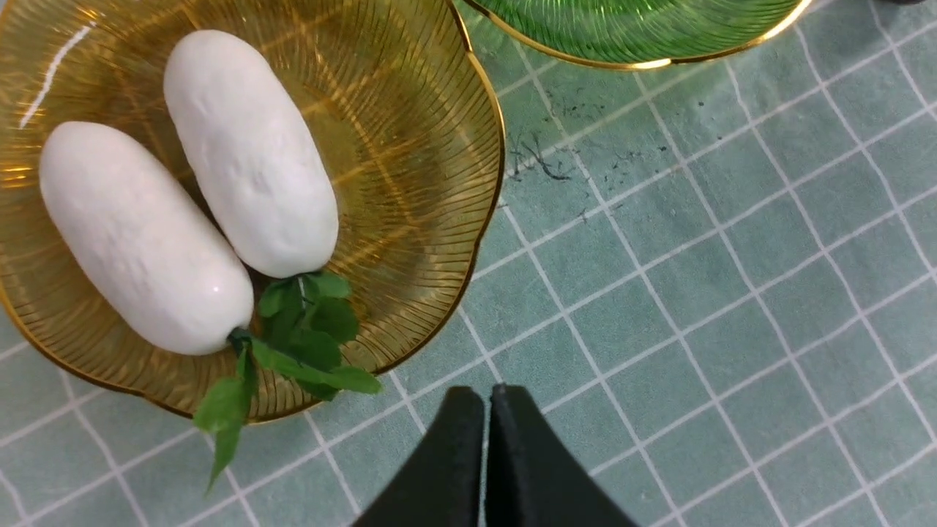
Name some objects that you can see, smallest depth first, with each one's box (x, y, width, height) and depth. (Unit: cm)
- white radish: [40, 122, 214, 233], 28.8 cm
- white radish: [163, 30, 175, 248], 29.2 cm
- amber glass bowl: [0, 0, 504, 416], 35.0 cm
- green glass bowl: [465, 0, 346, 70], 35.8 cm

